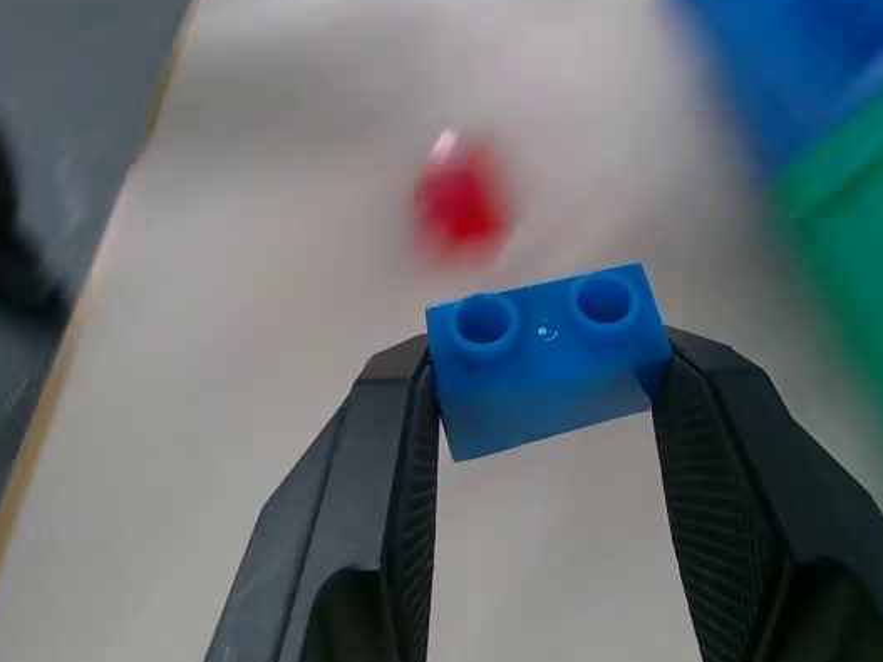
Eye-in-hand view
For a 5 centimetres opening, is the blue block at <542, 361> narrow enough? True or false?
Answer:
True
